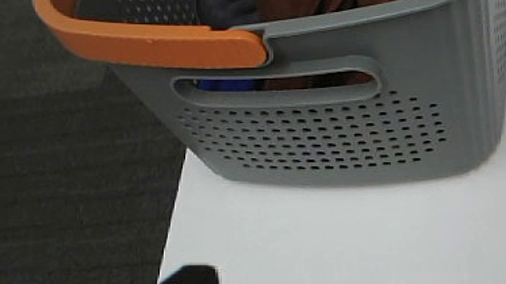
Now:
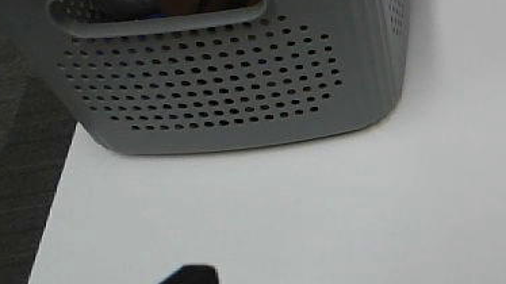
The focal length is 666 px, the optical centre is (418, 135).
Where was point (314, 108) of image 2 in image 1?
[417, 159]
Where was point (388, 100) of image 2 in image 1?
[489, 146]
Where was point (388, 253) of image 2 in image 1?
out of view
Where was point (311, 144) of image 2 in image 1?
[411, 182]
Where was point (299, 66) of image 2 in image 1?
[406, 128]
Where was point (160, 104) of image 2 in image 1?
[271, 152]
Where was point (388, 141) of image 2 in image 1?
[488, 185]
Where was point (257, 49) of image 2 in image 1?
[367, 115]
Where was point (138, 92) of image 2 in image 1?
[251, 142]
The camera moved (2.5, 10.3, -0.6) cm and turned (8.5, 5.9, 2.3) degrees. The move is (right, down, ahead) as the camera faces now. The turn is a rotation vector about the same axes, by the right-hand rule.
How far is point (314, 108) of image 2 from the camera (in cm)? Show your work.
Match in image 1: (417, 159)
Lens distortion: small
Without the rotation = (417, 159) rotated by (-8.5, -5.9, -2.3) degrees = (350, 261)
Parallax in y = 261 - 108 = 153 px
Pixels from centre = 261 - 135 = 126 px
Depth = (focal length * move down - pixels from centre * move ahead) / parallax = (666 * 10.3 - 126 * (-0.6)) / 153 = (6859.8 - (-75.6)) / 153 = 6935.4 / 153 = 45.3 cm
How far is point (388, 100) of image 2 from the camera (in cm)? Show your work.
Match in image 1: (489, 146)
Lens distortion: small
Without the rotation = (489, 146) rotated by (-8.5, -5.9, -2.3) degrees = (423, 244)
Parallax in y = 244 - 100 = 144 px
Pixels from centre = 244 - 135 = 109 px
Depth = (focal length * move down - pixels from centre * move ahead) / parallax = (666 * 10.3 - 109 * (-0.6)) / 144 = (6859.8 - (-65.4)) / 144 = 6925.2 / 144 = 48.1 cm
